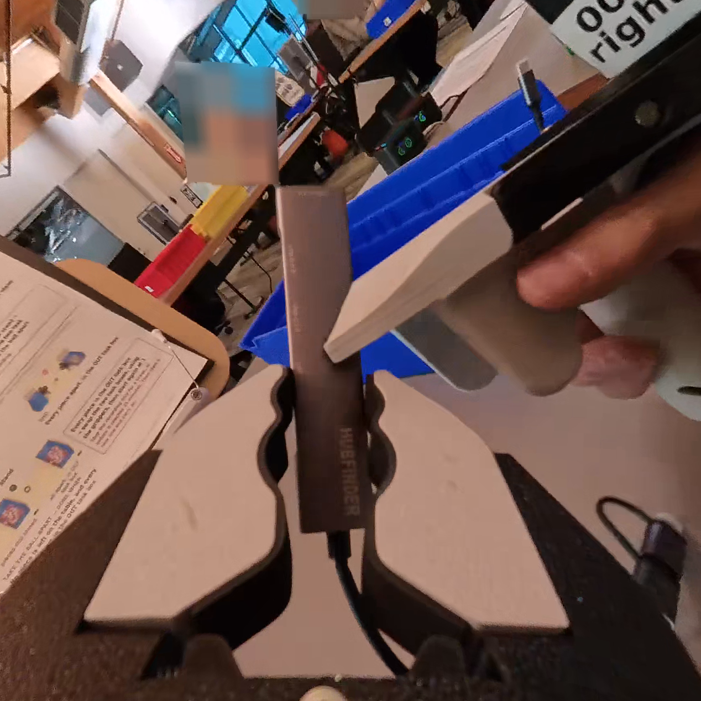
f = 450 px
Question: What is the true 3D distance from the slim dark metal hub at (323, 340) to the surface at (340, 320)?
Answer: 0.009m

Question: how far is the surface at (407, 424) from the surface at (93, 45) in real life
Answer: 6.634m

Question: How far is the surface at (228, 487) away from the surface at (559, 68)?
Answer: 0.721m

Question: The surface at (639, 496) vs the slim dark metal hub at (323, 340): is the first one nearer the camera? Yes or no?
Answer: no

Question: Kindly provide the distance between the surface at (639, 496) and the surface at (423, 660).
Answer: 0.210m

Question: How far away from the viewer does the surface at (559, 68) sit?
Answer: 0.633m

